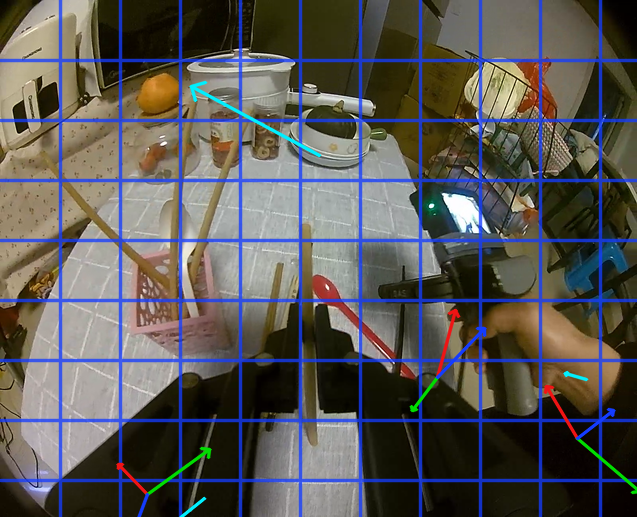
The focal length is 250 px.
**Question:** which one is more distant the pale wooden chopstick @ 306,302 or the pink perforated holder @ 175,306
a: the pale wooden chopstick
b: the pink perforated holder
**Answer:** b

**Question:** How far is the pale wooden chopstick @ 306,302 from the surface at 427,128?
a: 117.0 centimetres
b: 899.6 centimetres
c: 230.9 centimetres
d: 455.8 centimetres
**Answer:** a

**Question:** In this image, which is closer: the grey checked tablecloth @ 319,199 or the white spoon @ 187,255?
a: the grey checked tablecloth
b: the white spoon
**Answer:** b

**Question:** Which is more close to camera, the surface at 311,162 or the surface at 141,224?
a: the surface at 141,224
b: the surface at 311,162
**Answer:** a

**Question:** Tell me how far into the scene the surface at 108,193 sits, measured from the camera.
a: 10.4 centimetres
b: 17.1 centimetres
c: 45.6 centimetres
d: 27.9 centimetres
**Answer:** c

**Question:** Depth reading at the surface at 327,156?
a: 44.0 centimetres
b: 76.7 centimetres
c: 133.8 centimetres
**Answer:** a

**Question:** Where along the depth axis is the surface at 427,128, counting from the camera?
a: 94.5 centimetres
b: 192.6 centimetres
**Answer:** a

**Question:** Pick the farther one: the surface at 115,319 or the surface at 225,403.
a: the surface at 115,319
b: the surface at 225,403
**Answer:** a

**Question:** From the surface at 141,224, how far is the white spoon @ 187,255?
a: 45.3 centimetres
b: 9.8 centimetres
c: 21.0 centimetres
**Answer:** c

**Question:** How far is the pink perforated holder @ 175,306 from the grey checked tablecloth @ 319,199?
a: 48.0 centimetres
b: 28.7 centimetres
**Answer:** b

